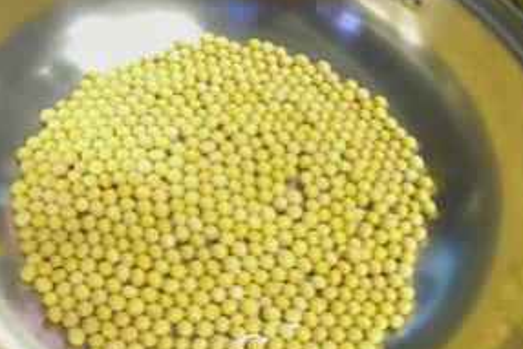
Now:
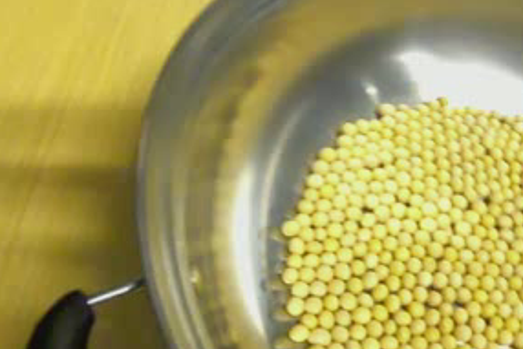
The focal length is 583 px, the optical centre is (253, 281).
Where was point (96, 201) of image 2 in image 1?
out of view
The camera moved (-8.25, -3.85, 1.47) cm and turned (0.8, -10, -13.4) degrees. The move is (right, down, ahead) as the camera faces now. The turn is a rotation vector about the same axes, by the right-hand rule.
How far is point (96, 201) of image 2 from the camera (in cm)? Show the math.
Same point in image 1: out of view, so can't triangulate
Depth by eye ~ 21.3 cm
